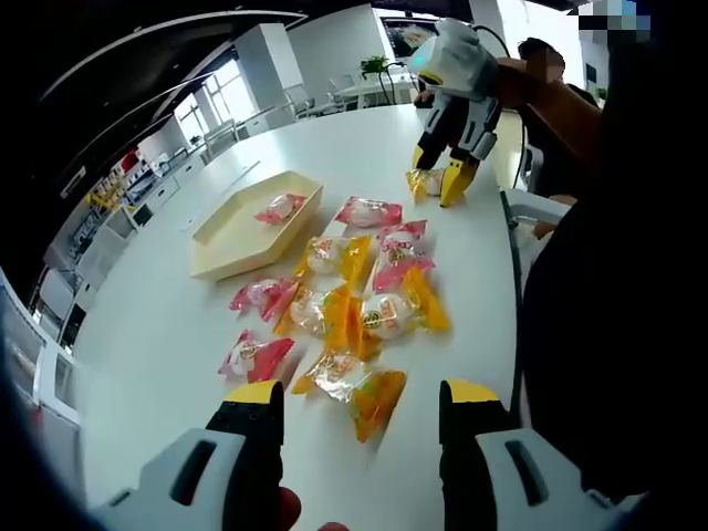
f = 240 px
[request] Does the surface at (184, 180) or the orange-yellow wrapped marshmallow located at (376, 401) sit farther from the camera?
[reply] I think the surface at (184, 180).
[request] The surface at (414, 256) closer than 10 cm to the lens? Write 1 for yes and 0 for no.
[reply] 0
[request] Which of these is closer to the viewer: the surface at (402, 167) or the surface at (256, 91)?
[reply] The closer one is the surface at (402, 167).
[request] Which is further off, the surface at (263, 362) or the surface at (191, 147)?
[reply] The surface at (191, 147) is farther.
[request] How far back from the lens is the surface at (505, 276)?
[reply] The surface at (505, 276) sits about 16.9 cm away.
